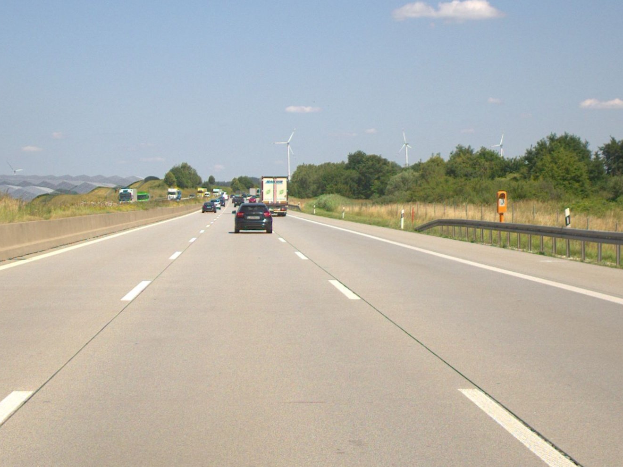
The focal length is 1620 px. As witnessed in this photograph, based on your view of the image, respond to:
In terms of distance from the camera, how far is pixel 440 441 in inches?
400

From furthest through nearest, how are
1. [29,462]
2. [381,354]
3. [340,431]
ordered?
[381,354], [340,431], [29,462]

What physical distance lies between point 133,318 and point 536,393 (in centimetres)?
819

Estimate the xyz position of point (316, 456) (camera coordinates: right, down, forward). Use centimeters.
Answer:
(3, 131, 957)

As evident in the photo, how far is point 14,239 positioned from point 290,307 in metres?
20.0

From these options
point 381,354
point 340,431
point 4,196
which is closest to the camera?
point 340,431

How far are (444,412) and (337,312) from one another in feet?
32.1

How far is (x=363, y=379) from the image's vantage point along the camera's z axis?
1355cm

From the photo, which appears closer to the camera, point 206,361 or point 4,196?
point 206,361

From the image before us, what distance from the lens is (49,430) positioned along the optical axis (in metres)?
10.5

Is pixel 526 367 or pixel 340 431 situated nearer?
pixel 340 431

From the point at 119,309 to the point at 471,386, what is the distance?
9.44 metres

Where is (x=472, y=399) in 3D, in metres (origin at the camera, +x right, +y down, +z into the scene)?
(1.22, 1.25, 12.32)

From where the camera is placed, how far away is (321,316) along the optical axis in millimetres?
20891

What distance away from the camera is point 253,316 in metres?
20.7

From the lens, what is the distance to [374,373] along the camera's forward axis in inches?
554

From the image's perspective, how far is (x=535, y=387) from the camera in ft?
43.1

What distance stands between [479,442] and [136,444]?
216 centimetres

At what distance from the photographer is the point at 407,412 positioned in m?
11.5

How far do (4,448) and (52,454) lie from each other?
38 cm

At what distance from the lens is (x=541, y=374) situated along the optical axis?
14147 millimetres

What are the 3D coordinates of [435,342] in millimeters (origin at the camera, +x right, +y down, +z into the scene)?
(1306, 1147, 17165)

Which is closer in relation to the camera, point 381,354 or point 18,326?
point 381,354
